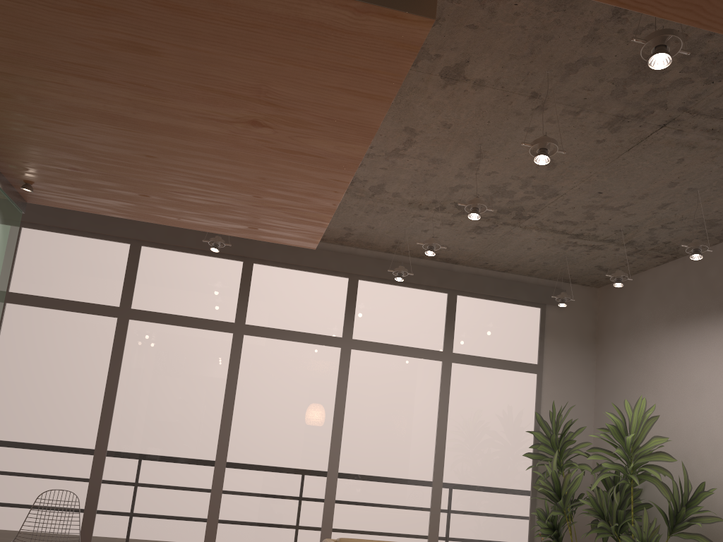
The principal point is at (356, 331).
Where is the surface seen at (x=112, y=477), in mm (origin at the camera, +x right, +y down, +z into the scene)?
(-2100, 1254, 5355)

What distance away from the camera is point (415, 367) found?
607 cm

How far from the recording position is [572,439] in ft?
18.7

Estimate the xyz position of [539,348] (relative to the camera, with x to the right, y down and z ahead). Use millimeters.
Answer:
(1869, 172, 6370)

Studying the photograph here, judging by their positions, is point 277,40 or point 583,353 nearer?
point 277,40

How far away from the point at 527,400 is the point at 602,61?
3.92 m

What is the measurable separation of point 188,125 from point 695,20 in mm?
1679

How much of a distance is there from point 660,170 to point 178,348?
13.4 ft

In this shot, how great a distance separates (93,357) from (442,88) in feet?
12.6

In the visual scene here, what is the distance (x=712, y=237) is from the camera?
4.91m

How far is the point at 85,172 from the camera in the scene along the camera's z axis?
2873 mm

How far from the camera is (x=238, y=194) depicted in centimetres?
294

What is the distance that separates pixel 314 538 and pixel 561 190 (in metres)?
3.62

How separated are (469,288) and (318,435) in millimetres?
2099

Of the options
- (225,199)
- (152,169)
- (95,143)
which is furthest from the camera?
(225,199)

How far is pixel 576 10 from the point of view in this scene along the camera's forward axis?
8.57 ft

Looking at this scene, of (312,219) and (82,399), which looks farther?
(82,399)

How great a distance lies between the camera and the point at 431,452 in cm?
598

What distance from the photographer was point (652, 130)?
3.46m

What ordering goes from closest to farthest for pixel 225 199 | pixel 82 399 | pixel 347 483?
pixel 225 199
pixel 82 399
pixel 347 483

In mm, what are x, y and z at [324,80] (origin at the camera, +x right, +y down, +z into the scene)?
(-100, -778, 1928)

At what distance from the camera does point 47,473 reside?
525cm
